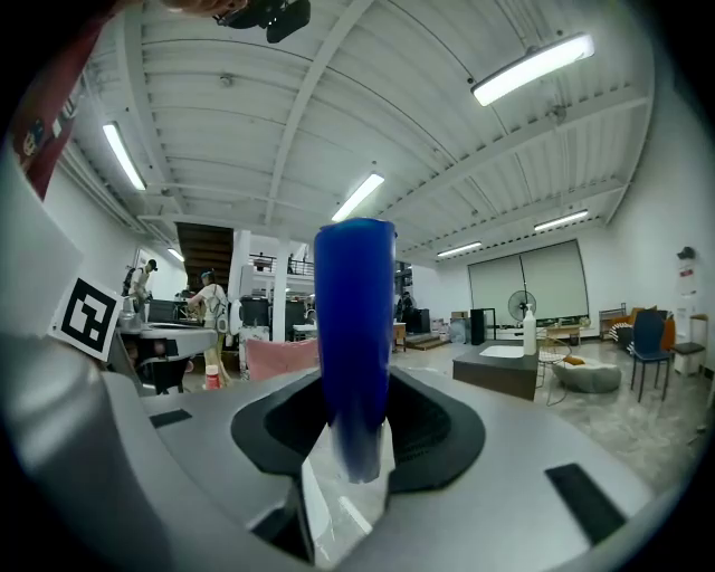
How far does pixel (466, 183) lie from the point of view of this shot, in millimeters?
The camera is 2069 mm from pixel (466, 183).
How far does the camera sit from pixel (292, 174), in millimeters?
That's 2017 mm.
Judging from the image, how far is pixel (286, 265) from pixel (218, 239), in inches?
I get 71.0 in.
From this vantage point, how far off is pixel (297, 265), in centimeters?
Looks like 758.8 cm.
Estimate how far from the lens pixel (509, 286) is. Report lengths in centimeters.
Somewhere near 364.0 cm.
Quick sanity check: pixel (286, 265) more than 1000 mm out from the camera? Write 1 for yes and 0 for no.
1
